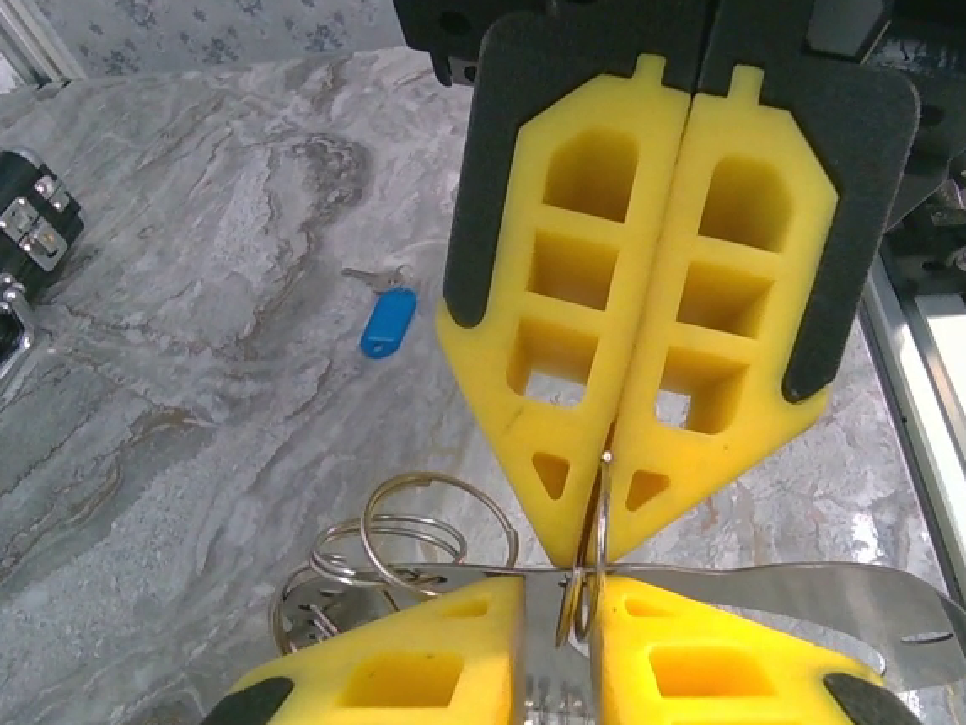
If I poke the left side of the flat metal strip located at [840, 599], as seen in the image, does it move closer to the blue-headed key located at [388, 321]?
[A] yes
[B] no
B
A crop window is centered on the blue-headed key located at [388, 321]. To re-center it on the flat metal strip located at [840, 599], which way should it slide, right or left?
[A] right
[B] left
A
Relative to the blue-headed key located at [388, 321], does the flat metal strip located at [840, 599] belong to the foreground or the background of the shot?
[A] the foreground
[B] the background
A
